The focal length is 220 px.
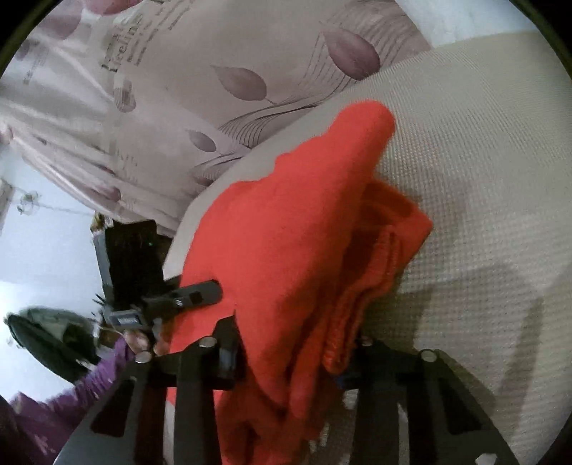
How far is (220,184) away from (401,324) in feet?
1.542

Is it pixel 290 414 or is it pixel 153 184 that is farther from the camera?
pixel 153 184

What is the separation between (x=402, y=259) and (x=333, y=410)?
84 mm

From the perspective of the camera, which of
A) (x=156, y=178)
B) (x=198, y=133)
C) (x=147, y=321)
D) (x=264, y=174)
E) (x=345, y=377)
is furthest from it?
(x=156, y=178)

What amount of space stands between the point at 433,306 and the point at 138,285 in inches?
10.25

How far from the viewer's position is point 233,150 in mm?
449

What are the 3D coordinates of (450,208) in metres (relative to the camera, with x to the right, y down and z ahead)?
(0.083, -0.017, 0.086)

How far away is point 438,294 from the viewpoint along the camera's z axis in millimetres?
77

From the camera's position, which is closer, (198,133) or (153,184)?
(198,133)

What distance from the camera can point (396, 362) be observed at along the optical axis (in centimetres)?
6.4

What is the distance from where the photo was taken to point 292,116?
0.304 m

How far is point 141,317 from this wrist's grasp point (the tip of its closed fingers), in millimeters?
121

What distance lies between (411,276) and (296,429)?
0.090 metres

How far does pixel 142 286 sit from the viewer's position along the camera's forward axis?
0.207 metres

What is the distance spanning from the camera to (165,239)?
3.903 ft

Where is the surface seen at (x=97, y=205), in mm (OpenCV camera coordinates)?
(-1037, -204, 884)

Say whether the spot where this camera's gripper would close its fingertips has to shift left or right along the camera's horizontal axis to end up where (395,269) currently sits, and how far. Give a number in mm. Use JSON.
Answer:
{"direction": "right", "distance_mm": 50}

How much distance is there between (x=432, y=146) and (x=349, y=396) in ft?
0.491

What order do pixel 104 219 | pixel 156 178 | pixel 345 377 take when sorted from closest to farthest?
pixel 345 377
pixel 156 178
pixel 104 219

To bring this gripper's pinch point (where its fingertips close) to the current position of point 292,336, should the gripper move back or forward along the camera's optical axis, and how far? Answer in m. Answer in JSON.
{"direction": "back", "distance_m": 0.060}

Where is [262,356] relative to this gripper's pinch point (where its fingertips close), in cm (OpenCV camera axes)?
(-0.8, 0.2, -6.2)

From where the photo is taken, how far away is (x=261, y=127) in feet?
1.103

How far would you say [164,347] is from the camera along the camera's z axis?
18.1cm

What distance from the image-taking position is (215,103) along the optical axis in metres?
0.288

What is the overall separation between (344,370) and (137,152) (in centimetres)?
66.0

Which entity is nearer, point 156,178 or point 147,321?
point 147,321

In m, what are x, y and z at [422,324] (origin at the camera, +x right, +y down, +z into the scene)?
(0.060, 0.036, 0.077)
